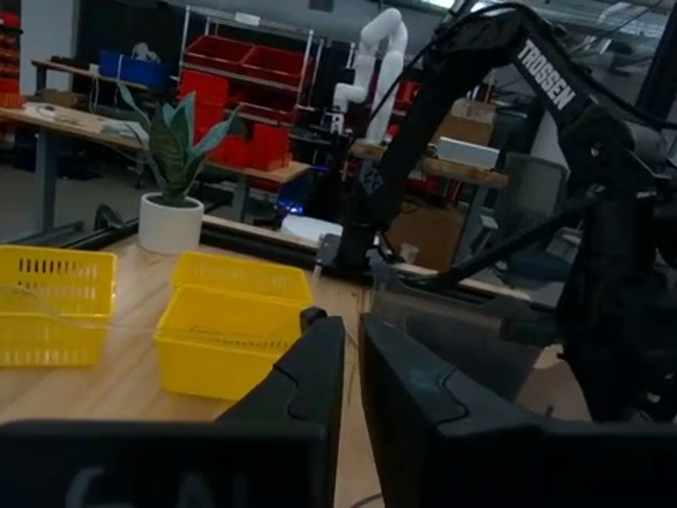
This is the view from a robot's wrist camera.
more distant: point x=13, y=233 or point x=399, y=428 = Point x=13, y=233
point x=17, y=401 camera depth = 32 cm
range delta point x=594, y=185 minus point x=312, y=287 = -28 cm
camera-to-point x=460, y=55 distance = 56 cm
